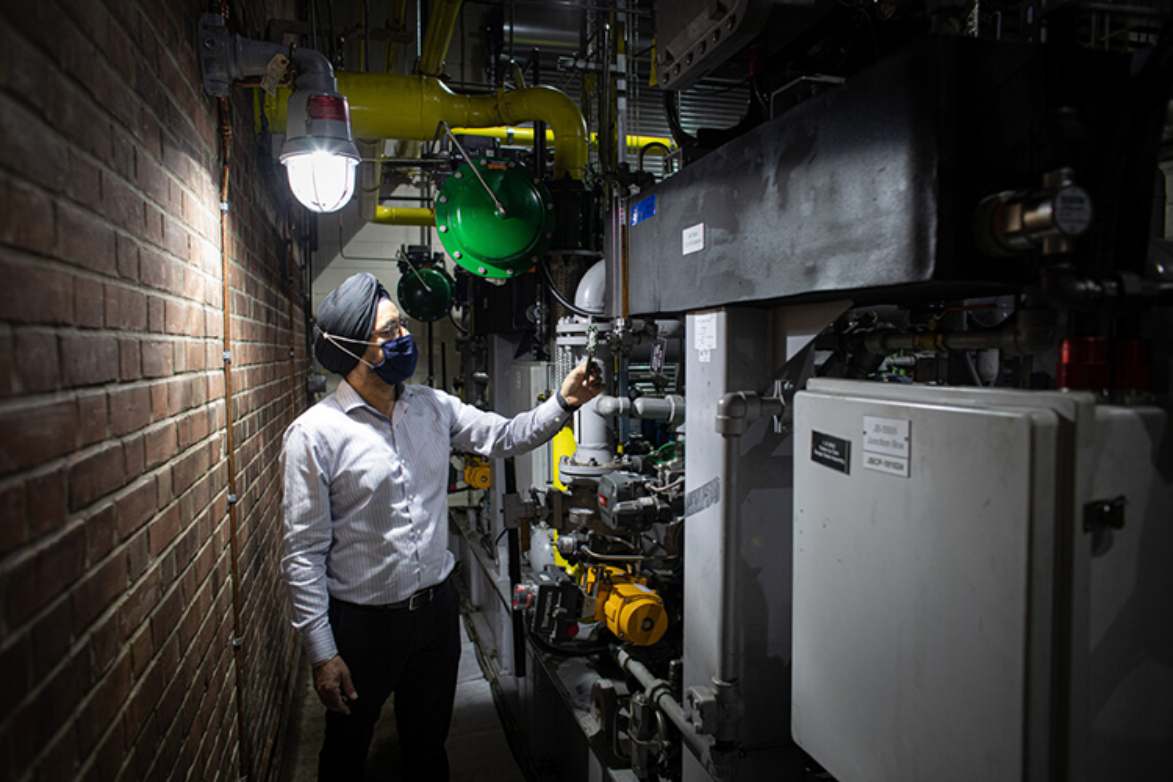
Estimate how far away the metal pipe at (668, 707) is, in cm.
189.5
